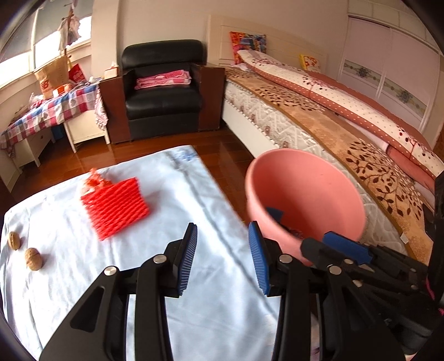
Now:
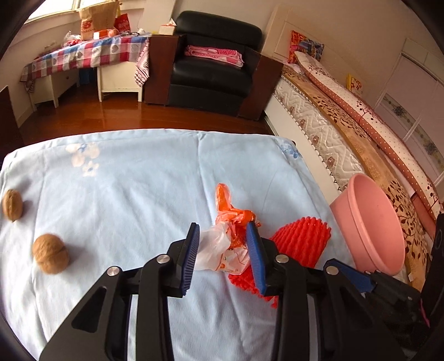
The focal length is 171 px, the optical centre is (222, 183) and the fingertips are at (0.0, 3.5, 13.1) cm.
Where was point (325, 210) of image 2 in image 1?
[212, 200]
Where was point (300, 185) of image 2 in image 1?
[185, 183]
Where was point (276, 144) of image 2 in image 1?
[168, 155]
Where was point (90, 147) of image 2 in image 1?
[49, 196]
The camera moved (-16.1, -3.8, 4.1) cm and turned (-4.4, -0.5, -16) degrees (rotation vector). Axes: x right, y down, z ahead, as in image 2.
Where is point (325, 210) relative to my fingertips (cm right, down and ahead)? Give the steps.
In image 1: (212, 200)
Lens distortion: too large to triangulate
Depth by eye ≈ 21.1 cm
Right of the camera ≈ 14.7 cm
Down from the camera ≈ 3.9 cm
Offset = (right, down, depth) - fingertips = (14.7, 3.9, 21.1) - (0.0, 3.5, 13.1) = (14.7, 0.4, 8.0) cm
If I closed now, would that point be between the fingertips? no
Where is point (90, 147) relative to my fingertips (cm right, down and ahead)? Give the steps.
In image 1: (49, 196)
Lens distortion: too large to triangulate
Depth by eye ≈ 15.1 cm
Right of the camera ≈ -15.4 cm
Down from the camera ≈ -4.1 cm
Offset = (right, down, depth) - fingertips = (-15.4, -4.1, 15.1) - (0.0, 3.5, 13.1) = (-15.4, -7.6, 2.0) cm
If I closed now, would that point be between the fingertips? no
